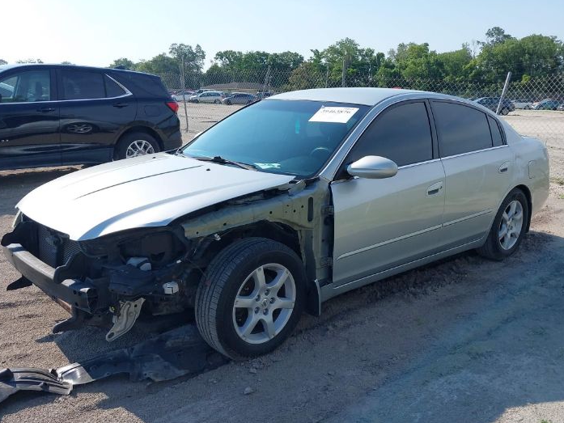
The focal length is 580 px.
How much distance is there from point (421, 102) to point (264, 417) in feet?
9.84

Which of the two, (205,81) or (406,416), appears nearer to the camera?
(406,416)

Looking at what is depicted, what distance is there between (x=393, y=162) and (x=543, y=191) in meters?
2.77

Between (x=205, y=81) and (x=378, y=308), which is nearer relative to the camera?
(x=378, y=308)

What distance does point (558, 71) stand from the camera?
45.5 m

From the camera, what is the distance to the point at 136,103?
9.23m

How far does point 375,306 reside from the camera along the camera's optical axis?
15.1 ft

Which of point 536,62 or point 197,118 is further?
point 536,62

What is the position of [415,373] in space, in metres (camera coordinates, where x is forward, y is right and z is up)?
(3.62, 0.83, -1.01)

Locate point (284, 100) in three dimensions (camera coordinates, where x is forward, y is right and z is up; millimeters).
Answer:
(5077, 21, 974)

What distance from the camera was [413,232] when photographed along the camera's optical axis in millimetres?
4609

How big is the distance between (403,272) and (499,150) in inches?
59.9

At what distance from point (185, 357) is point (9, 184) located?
21.9 ft

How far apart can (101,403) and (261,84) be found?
1892 centimetres

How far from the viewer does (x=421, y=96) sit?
4.95 metres

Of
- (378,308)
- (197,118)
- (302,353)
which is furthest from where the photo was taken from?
(197,118)

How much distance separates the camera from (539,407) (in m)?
3.26

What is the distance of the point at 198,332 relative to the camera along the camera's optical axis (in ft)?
12.5

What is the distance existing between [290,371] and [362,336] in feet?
2.35

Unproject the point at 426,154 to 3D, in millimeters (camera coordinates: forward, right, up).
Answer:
(4759, 1185, 466)

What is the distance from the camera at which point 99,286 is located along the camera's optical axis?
324cm

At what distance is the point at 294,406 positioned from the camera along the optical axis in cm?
324

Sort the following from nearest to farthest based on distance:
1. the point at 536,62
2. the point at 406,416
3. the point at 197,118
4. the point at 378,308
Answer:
the point at 406,416, the point at 378,308, the point at 197,118, the point at 536,62
